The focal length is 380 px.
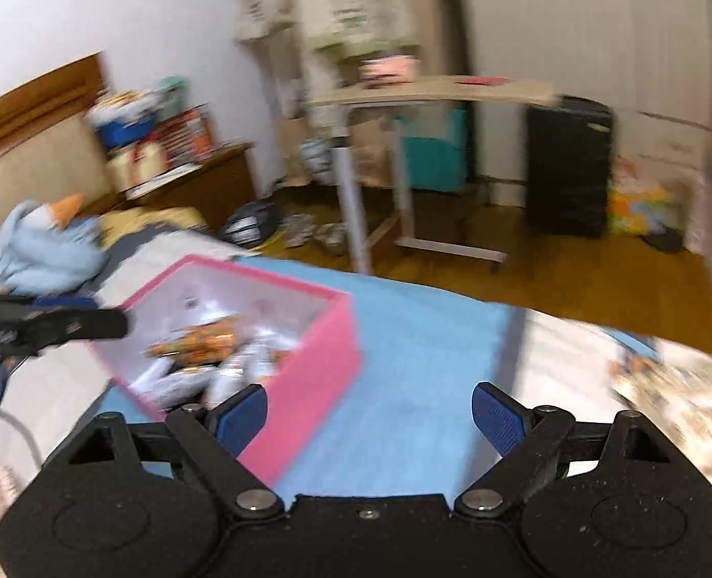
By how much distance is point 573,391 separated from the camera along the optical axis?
1.147 feet

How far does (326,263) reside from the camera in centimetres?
147.3

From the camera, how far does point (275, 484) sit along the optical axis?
0.331m

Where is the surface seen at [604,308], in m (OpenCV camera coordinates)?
(0.772, 0.056, 1.012)

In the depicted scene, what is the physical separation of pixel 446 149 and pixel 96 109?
1270 mm

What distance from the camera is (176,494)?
53 millimetres

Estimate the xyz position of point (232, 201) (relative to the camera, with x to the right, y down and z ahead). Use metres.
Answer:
(-0.433, -0.309, 1.274)

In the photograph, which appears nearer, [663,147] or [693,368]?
[693,368]

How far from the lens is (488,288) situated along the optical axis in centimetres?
119.3

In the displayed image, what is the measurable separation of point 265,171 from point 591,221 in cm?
150.8

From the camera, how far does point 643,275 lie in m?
1.091

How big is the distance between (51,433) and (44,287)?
43.9cm

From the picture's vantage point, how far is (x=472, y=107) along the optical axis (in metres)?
1.396

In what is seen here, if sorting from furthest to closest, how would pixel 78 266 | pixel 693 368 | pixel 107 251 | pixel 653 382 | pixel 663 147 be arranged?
pixel 663 147 → pixel 107 251 → pixel 78 266 → pixel 693 368 → pixel 653 382

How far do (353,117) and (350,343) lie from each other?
1.309 meters

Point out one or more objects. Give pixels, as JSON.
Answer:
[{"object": "loose packet", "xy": [695, 399]}]

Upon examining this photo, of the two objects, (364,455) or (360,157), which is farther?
(360,157)

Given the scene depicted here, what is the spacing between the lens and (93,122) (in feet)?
3.105
